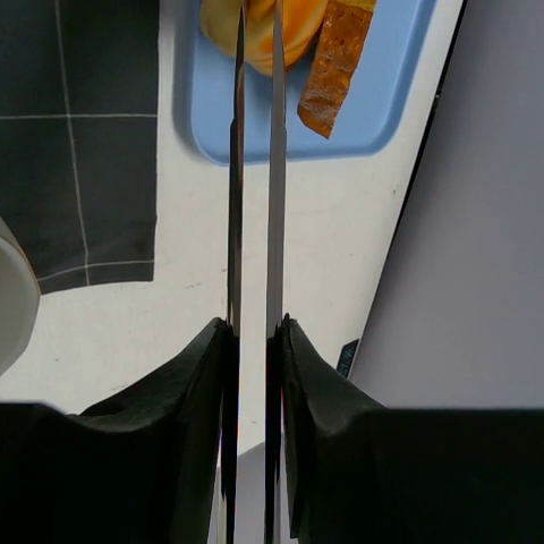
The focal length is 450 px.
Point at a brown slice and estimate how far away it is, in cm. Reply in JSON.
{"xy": [336, 68], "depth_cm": 25.9}
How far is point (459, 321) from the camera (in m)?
0.497
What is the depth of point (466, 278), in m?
0.485
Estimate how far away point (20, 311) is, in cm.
16.3
